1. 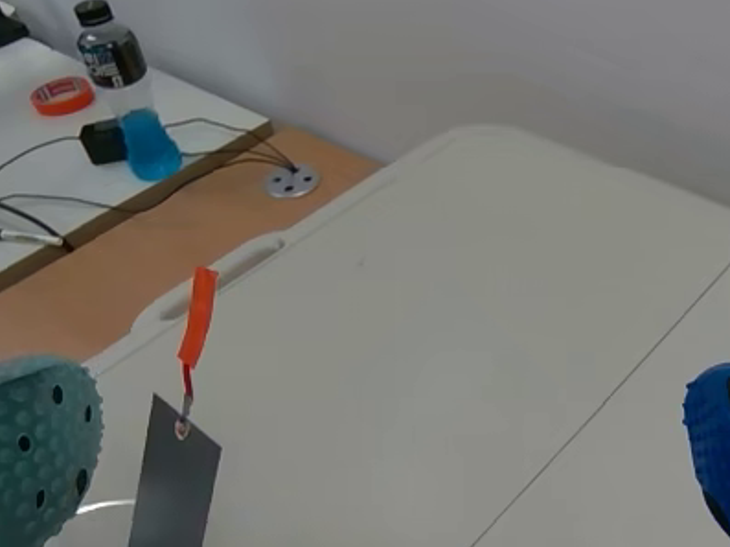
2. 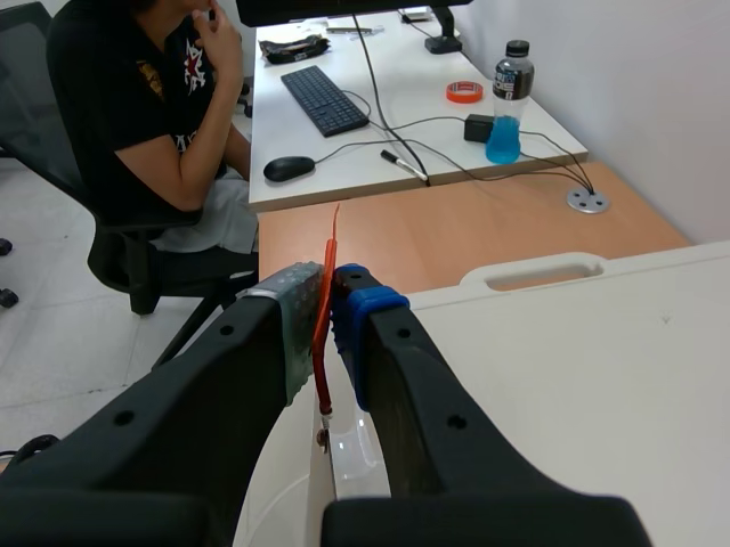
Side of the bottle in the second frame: right.
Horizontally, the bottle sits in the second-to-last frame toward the left.
